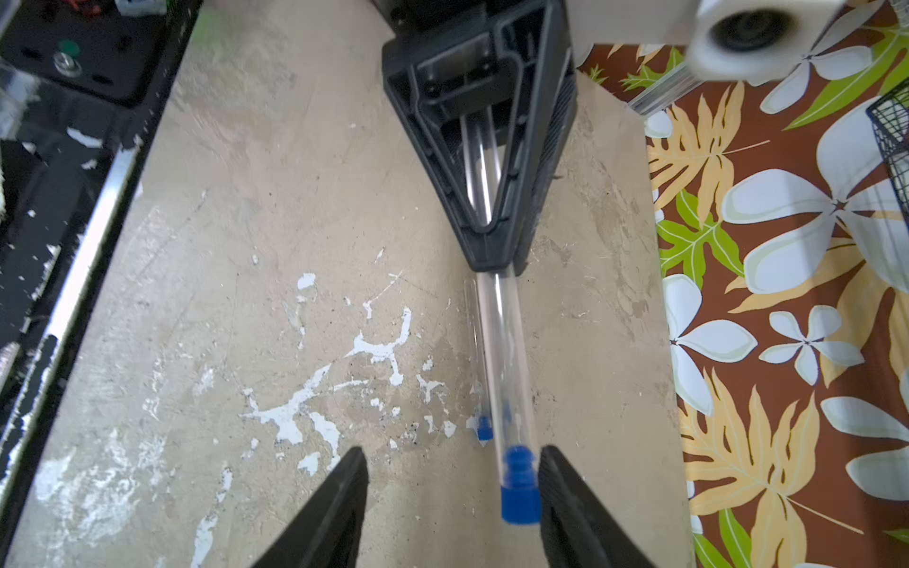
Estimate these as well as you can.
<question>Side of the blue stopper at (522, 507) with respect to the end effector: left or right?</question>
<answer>The blue stopper at (522, 507) is positioned to the gripper's right.</answer>
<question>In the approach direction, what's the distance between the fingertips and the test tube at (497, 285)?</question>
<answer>The test tube at (497, 285) lies ahead of the gripper tips, along the gripper axis, by 1.6 in.</answer>
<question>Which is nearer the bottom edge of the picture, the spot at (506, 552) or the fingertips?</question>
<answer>The spot at (506, 552) is closer to the bottom edge than the fingertips.</answer>
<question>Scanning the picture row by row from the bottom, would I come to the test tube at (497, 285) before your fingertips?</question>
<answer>No.</answer>
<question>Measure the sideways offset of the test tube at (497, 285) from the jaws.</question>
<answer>With respect to the gripper tips, the lateral displacement of the test tube at (497, 285) is 0.6 in to the right.</answer>
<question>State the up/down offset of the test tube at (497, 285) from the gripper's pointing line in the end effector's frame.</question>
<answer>The TCP, moving up or down in the tool frame to center on the test tube at (497, 285), needs to go 1.4 in up.</answer>
